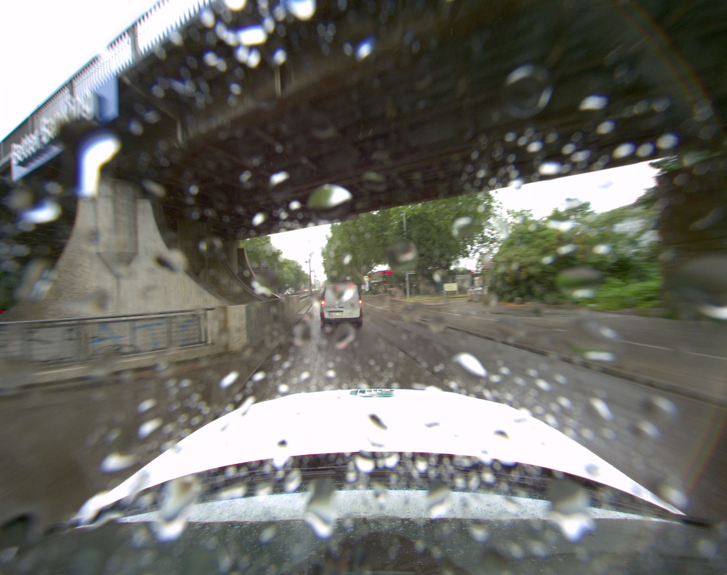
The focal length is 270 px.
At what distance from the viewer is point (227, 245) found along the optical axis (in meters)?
17.0

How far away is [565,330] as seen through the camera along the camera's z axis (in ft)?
25.9

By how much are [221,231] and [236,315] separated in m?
13.2

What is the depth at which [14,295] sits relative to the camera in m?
15.1

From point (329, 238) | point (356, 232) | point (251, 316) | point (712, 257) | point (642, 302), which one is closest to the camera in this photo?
point (251, 316)

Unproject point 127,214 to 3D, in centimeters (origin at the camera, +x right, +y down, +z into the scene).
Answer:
(-692, -201, 779)

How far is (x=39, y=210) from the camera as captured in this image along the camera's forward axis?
429 inches

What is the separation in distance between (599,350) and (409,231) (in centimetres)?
2547

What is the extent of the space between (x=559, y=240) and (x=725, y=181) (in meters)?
7.89

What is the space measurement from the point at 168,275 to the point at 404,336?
743 centimetres

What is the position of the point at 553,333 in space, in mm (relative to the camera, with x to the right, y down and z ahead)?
(5249, 1322, 7715)

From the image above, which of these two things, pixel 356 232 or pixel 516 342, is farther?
pixel 356 232

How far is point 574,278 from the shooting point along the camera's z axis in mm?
16173

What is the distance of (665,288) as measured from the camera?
348 inches

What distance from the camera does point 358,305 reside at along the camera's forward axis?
1058cm

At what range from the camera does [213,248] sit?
40.7ft

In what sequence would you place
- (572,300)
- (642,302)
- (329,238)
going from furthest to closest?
(329,238) > (572,300) > (642,302)

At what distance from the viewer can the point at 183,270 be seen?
8206mm

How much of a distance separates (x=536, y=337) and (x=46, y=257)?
33.5m

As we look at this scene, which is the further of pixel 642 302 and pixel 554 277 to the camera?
pixel 554 277

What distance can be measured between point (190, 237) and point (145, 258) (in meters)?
4.40

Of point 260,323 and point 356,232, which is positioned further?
point 356,232

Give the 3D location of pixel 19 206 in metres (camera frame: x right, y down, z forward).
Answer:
(-15.50, -3.49, 12.08)
